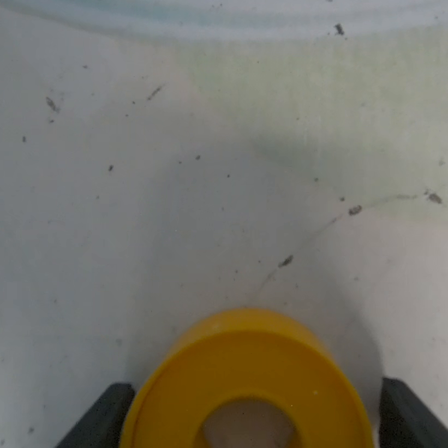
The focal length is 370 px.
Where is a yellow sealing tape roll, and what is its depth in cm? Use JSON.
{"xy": [250, 354], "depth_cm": 7.9}
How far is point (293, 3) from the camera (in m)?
0.099
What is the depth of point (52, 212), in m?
0.098
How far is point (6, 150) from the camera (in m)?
0.098
